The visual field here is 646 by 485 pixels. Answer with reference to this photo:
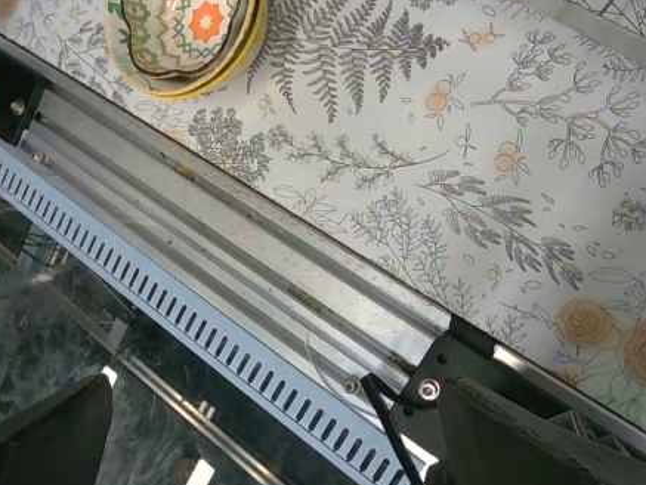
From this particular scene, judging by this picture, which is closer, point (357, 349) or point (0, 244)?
point (357, 349)

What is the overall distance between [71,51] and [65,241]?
170 millimetres

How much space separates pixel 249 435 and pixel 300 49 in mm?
283

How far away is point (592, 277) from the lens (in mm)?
342

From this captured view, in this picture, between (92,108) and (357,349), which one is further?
(92,108)

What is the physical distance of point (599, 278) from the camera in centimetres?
34.1

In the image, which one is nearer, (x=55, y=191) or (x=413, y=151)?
(x=413, y=151)

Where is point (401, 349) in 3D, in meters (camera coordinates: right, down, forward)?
(0.051, 0.070, 0.381)

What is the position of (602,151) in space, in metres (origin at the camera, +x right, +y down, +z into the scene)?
(0.158, -0.051, 0.344)

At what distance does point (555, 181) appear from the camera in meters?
0.353

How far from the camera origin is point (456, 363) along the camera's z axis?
132 mm

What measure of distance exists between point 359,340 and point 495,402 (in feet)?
0.932

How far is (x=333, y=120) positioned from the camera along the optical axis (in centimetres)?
40.8

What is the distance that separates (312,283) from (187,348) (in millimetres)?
119

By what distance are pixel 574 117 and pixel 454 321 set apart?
0.137 metres

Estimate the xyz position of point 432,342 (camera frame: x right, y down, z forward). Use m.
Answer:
(0.067, 0.062, 0.362)

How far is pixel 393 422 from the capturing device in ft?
1.096

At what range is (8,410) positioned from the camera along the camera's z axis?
0.089m

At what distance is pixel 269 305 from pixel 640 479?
1.186ft

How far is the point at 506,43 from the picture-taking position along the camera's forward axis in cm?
36.7

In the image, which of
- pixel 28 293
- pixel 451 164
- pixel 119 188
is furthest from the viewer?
pixel 28 293

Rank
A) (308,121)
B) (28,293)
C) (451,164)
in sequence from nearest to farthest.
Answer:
(451,164) < (308,121) < (28,293)

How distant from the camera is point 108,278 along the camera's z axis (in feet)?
1.571
